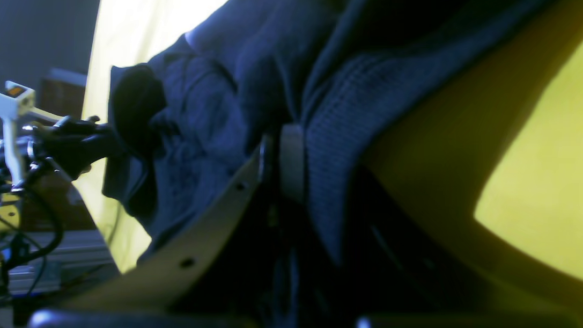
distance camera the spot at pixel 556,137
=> About 7.7cm.
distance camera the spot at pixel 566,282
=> About 7.2cm.
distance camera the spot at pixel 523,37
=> About 7.8cm.
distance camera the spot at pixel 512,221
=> About 8.2cm.
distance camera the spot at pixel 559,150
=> About 7.6cm.
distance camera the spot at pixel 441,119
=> About 9.7cm.
